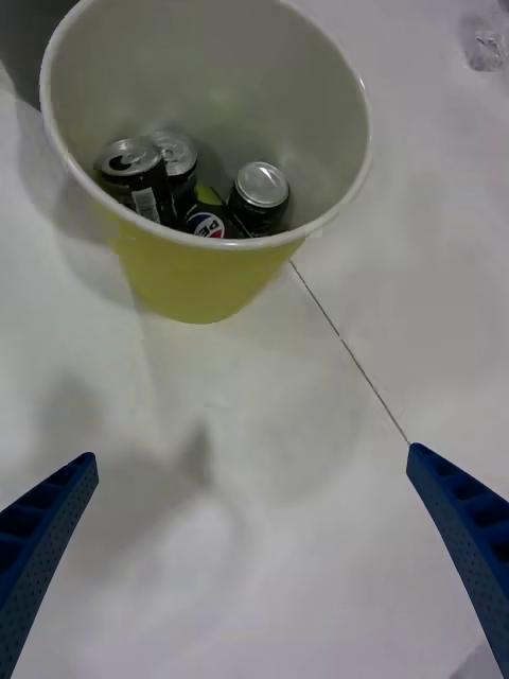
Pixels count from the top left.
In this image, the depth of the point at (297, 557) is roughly 16 inches.
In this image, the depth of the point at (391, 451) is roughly 18 inches.
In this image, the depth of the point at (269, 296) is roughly 19 inches.
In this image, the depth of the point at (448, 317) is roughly 20 inches.
